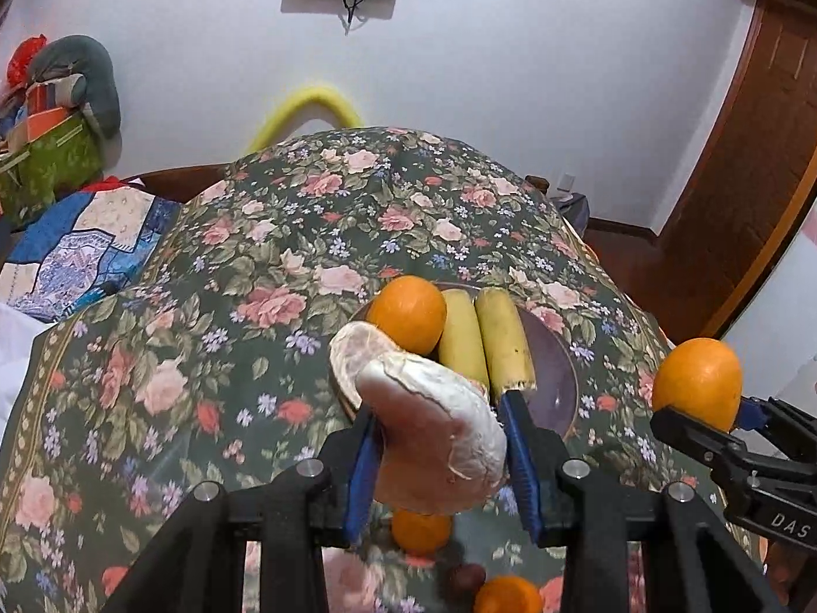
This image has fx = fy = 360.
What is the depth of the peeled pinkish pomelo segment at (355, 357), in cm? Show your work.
Physical span: about 4.6 cm
Edges: (337, 385), (376, 328)
Apparent span = sqrt((376 - 337)^2 + (385 - 328)^2) = 69 px
Depth = focal length * physical span / apparent span = 360 * 4.6 / 69 = 24.0 cm
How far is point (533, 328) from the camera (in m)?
0.328
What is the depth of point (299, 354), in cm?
25.6
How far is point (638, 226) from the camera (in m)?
2.120
